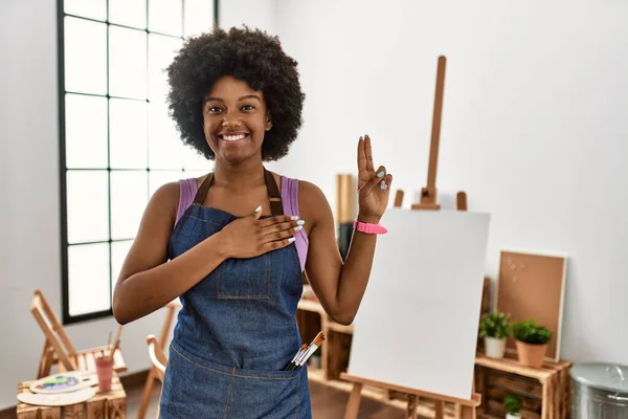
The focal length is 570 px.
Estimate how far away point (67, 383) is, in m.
2.582
